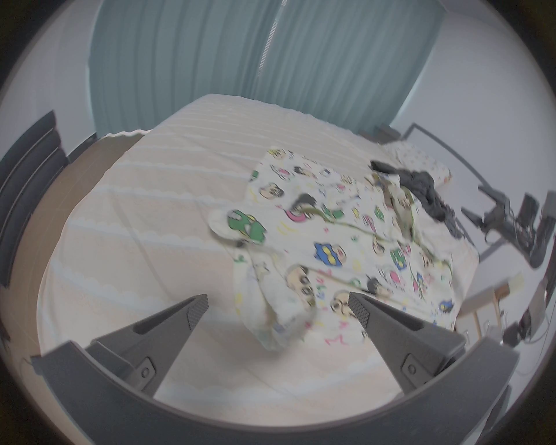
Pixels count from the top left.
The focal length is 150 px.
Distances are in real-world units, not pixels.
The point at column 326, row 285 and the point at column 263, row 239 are 3.6 in apart.
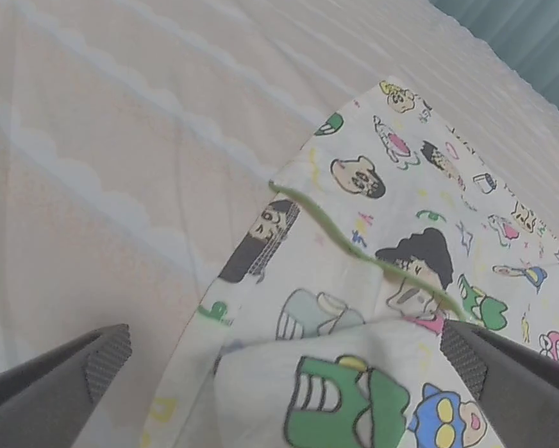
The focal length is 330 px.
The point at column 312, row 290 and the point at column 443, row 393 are 3.5 in apart.
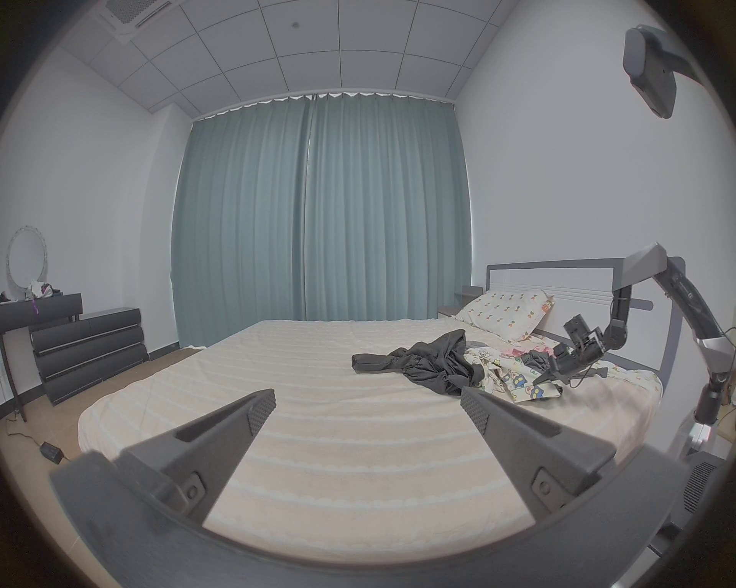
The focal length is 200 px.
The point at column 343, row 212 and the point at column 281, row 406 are 65.6 in apart.
